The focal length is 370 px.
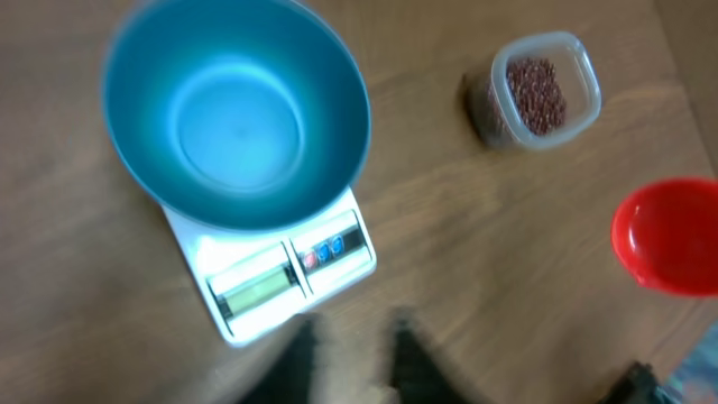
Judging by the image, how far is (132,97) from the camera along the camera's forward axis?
226mm

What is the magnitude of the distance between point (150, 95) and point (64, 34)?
0.111 m

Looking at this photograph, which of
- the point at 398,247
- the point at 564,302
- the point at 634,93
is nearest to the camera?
the point at 398,247

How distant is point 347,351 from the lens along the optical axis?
34.7cm

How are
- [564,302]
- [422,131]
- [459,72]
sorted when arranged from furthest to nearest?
[564,302], [459,72], [422,131]

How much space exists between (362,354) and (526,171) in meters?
0.313

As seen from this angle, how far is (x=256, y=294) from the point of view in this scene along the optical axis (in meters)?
0.301

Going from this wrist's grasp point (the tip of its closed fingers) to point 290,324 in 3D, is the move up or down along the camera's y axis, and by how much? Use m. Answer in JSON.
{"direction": "down", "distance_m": 0.076}

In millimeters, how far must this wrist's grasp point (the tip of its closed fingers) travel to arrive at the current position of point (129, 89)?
216

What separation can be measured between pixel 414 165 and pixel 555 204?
230 millimetres

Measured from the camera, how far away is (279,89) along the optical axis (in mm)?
302

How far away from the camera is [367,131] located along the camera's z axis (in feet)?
0.868

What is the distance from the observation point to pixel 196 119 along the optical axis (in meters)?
0.275

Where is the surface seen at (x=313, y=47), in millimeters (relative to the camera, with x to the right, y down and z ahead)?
(-35, -117, 274)

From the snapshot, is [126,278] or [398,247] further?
[398,247]

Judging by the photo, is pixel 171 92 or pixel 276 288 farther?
pixel 276 288

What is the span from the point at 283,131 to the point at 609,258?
1.655ft

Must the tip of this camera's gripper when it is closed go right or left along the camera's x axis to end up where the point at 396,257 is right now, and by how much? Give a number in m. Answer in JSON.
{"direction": "right", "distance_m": 0.039}

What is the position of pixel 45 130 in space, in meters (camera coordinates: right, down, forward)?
(-0.234, -0.054, 0.269)

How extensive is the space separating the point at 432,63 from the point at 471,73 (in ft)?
0.198

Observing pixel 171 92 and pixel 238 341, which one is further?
pixel 238 341

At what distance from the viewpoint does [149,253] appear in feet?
0.943

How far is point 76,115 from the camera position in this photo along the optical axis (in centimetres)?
27.8

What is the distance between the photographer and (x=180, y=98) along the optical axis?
268 millimetres

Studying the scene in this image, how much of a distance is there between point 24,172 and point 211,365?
20.0 centimetres

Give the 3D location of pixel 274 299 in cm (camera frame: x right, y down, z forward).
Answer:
(-7.2, 8.1, 30.8)

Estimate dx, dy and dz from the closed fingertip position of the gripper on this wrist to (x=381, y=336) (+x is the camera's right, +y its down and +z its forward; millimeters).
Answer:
(23, 99, 268)
